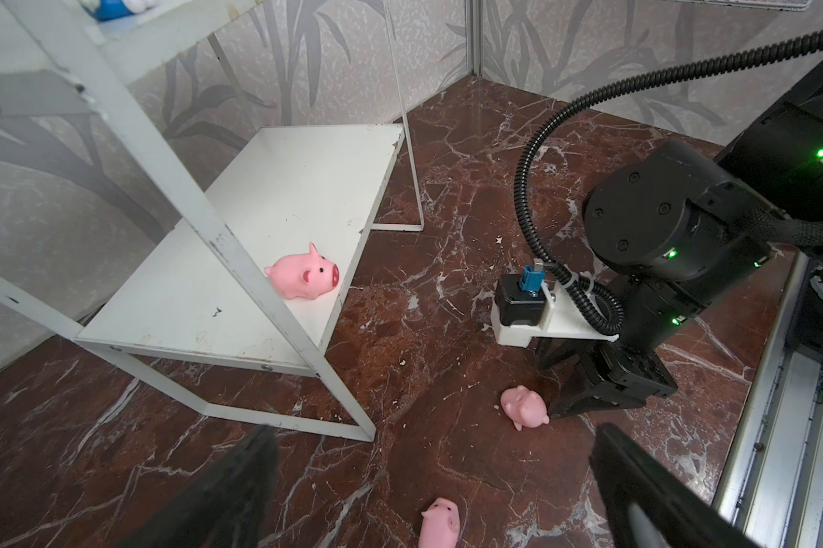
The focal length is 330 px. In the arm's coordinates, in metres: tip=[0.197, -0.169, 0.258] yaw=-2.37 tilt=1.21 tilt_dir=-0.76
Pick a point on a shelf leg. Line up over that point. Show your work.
Shelf leg: at (52, 18)
Where the gripper would land: (464, 530)
Error right in the image: about -0.083 m
Error up in the image: about 0.068 m
Image right, in the arm's axes = (cos(yaw), sin(yaw)) = (cos(-2.37), sin(-2.37)) = (-0.717, -0.697)
Image up, in the arm's axes = (-sin(yaw), cos(yaw)) = (0.697, -0.717)
Move = error right * image right + error up * image up = -0.083 * (-0.717, -0.697) + 0.068 * (0.697, -0.717) = (0.107, 0.009) m
Target = tip + move = (0.197, -0.169) + (0.107, 0.009) = (0.304, -0.160) m
Length of the move = sqrt(0.107^2 + 0.009^2) = 0.107 m
Lined up before moving (within 0.02 m)? 0.107 >= 0.02, so no
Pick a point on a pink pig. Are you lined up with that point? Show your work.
Pink pig: at (303, 275)
Where the gripper would land: (464, 530)
Error right in the image: about -0.099 m
Error up in the image: about 0.121 m
Image right, in the arm's axes = (cos(yaw), sin(yaw)) = (cos(-2.37), sin(-2.37)) = (-0.717, -0.697)
Image up, in the arm's axes = (-sin(yaw), cos(yaw)) = (0.697, -0.717)
Move = error right * image right + error up * image up = -0.099 * (-0.717, -0.697) + 0.121 * (0.697, -0.717) = (0.155, -0.018) m
Target = tip + move = (0.197, -0.169) + (0.155, -0.018) = (0.352, -0.187) m
Length of the move = sqrt(0.155^2 + (-0.018)^2) = 0.156 m
Lined up (within 0.02 m)? 0.156 >= 0.02, so no
